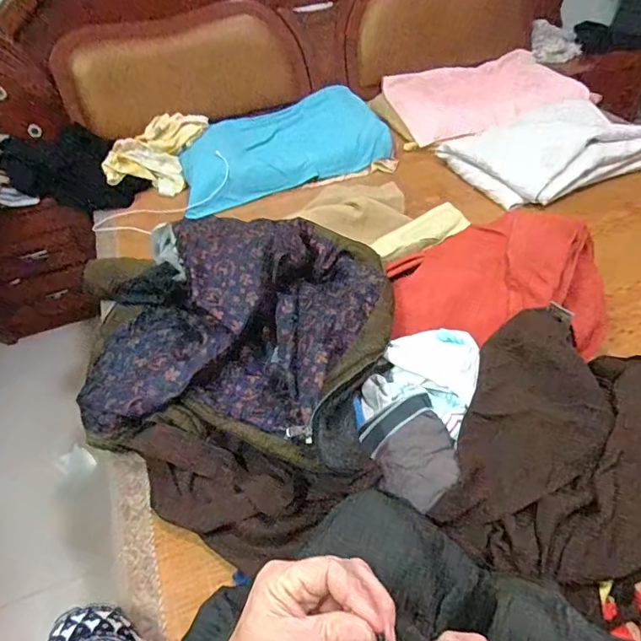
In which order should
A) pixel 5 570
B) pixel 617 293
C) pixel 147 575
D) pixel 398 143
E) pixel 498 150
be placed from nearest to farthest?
pixel 147 575, pixel 617 293, pixel 5 570, pixel 498 150, pixel 398 143

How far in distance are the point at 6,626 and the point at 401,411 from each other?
1025 millimetres

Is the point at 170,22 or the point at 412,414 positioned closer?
the point at 412,414

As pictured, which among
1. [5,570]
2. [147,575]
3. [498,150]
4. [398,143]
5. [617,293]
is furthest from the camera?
[398,143]

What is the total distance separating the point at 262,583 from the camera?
0.306 meters

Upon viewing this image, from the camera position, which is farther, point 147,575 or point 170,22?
point 170,22

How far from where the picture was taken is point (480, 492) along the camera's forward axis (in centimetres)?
63.1

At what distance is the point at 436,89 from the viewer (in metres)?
1.694

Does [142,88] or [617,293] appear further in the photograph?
[142,88]

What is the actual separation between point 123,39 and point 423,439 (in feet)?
5.228

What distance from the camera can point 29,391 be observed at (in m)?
1.612

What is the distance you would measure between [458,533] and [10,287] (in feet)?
5.095

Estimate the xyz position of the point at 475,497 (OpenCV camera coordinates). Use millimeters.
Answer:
(206, 235, 627)

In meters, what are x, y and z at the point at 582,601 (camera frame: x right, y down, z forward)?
(0.312, 0.335, 0.561)

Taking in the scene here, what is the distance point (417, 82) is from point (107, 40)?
1066 millimetres

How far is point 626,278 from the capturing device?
3.354 ft

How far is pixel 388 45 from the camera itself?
5.579ft

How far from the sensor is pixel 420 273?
91.3 cm

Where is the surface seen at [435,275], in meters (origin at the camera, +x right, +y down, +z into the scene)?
(0.219, -0.086, 0.895)

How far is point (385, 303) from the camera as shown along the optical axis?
32.14 inches

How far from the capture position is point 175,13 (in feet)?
5.130

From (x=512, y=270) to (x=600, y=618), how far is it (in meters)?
0.517

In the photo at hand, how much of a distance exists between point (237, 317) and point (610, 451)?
58.8 cm
